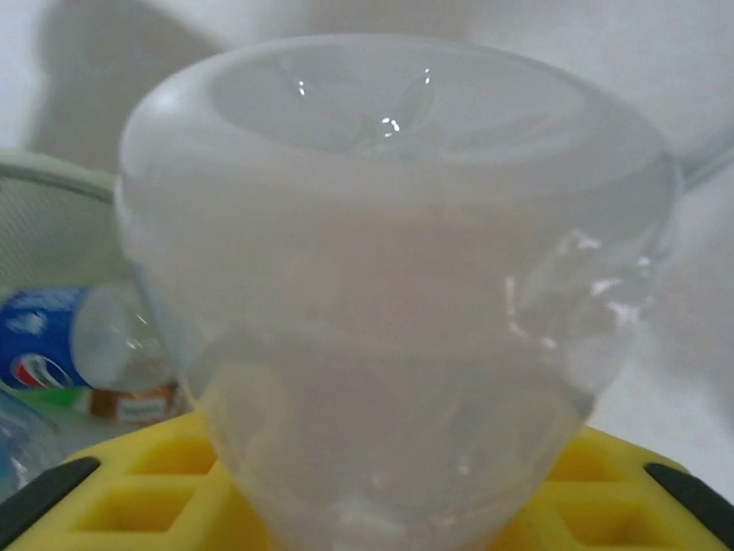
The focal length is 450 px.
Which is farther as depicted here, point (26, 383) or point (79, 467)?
point (26, 383)

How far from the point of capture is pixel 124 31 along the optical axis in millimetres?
367

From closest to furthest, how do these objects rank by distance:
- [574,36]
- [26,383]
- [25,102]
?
[26,383] → [25,102] → [574,36]

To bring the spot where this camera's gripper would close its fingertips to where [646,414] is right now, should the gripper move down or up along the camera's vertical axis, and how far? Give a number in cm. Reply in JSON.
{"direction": "down", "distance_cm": 19.1}

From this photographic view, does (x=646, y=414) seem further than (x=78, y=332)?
Yes

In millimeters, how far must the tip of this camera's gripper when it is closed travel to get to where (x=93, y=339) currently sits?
201

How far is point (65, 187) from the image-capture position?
245 millimetres

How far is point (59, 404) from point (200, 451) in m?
0.236

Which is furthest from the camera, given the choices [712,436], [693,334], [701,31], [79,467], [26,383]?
[693,334]

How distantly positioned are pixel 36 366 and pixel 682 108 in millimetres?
771

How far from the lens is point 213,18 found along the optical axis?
1.236 ft

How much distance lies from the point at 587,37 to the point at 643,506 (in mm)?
560

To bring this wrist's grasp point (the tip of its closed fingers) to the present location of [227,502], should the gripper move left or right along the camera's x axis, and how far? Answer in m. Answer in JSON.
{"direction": "left", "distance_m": 0.019}

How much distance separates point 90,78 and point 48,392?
28.4 cm

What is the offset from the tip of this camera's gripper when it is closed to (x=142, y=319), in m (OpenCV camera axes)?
(-0.134, -0.002, 0.172)

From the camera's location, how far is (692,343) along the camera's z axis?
67.8cm

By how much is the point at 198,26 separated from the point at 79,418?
0.319 meters

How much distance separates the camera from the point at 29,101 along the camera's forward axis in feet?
1.279

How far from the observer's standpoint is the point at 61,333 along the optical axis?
22.7cm

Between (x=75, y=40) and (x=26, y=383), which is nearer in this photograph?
(x=26, y=383)

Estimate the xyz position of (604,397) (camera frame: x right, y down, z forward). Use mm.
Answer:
(399, 207, 741)

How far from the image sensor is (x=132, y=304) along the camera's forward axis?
0.268m

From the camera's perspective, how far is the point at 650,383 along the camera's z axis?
0.701m

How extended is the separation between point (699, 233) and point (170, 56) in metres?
0.786

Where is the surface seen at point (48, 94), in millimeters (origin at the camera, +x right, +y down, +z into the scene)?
(-278, -157, 390)

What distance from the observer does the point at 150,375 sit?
10.90 inches

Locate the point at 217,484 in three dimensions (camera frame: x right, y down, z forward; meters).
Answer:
(-0.020, 0.028, 0.059)
